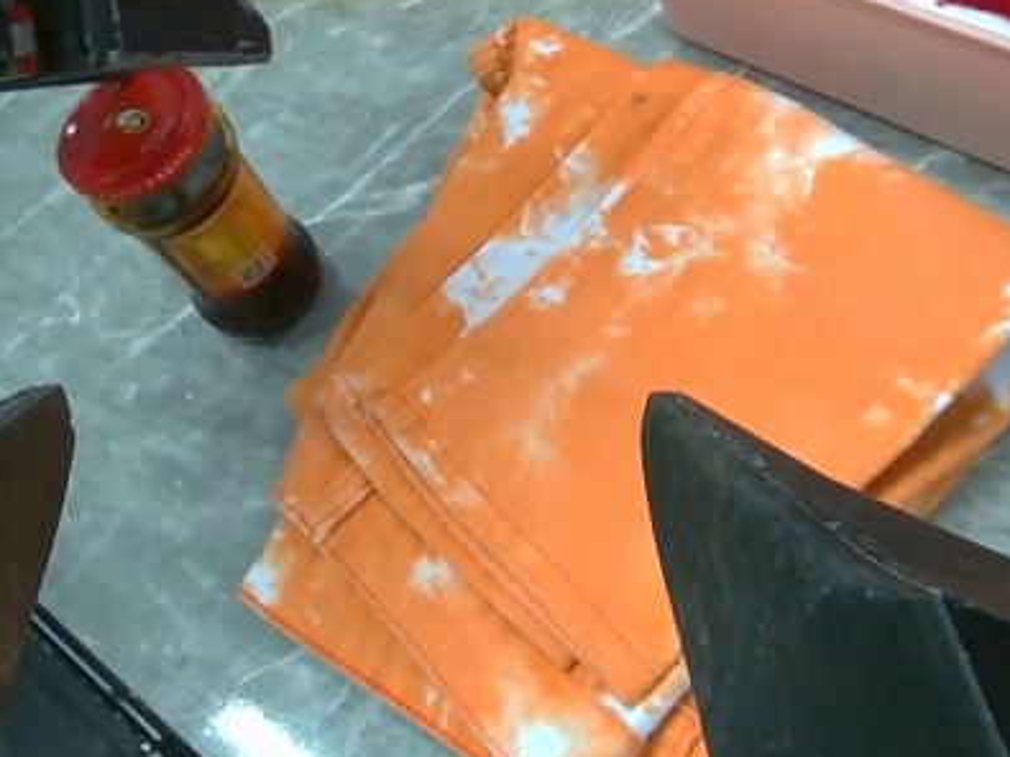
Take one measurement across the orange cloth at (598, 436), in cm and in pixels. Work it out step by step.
True span ≈ 27.8 cm
Edge pixels: (399, 704), (829, 128)
Apparent span = √((829 - 399)² + (704 - 128)²) = 719 px
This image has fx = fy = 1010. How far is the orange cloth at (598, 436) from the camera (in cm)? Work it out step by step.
Distance from the camera = focal length × true span / apparent span = 1010 × 27.8 / 719 = 39.1 cm
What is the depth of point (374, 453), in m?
0.396
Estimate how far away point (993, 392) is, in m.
0.343
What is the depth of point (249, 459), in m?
0.465
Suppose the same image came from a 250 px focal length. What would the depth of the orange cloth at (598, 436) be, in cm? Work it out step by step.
Distance from the camera = focal length × true span / apparent span = 250 × 27.8 / 719 = 9.7 cm
